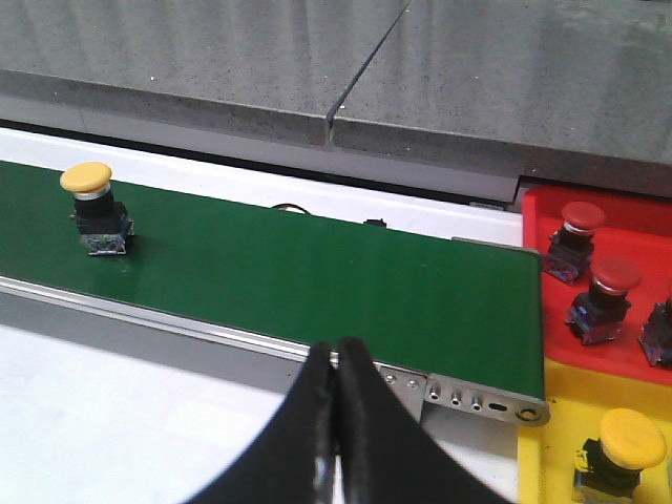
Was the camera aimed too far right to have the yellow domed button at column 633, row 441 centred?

no

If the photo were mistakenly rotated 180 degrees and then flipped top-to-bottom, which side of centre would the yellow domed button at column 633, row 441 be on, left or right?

left

